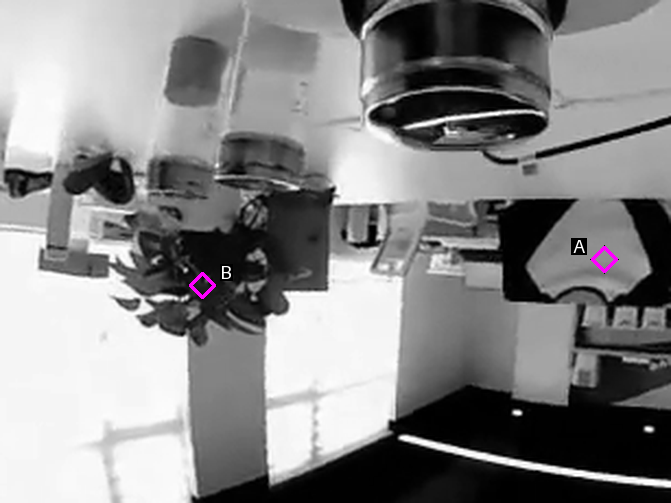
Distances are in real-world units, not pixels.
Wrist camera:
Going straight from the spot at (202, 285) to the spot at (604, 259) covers 0.92 m.
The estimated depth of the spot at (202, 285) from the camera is 0.92 m.
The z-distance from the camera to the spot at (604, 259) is 0.97 m.
